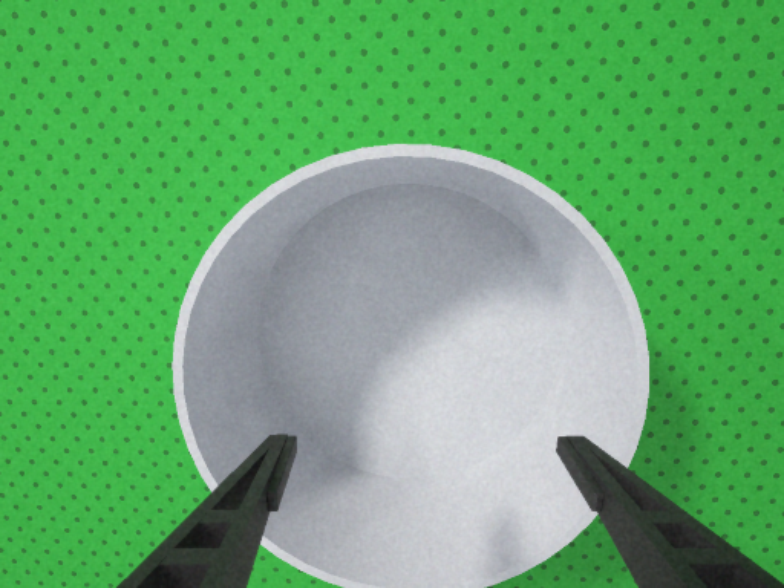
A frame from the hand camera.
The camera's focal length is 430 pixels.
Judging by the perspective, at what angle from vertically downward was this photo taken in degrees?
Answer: 10 deg
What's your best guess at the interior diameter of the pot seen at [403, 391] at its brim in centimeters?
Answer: 15.6 cm
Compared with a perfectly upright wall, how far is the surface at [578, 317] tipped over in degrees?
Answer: 3 deg
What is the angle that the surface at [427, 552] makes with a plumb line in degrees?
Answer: 2 deg
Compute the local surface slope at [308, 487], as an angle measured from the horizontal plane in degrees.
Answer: 87 deg
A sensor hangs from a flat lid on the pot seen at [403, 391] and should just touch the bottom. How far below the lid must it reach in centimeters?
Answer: 6.6 cm
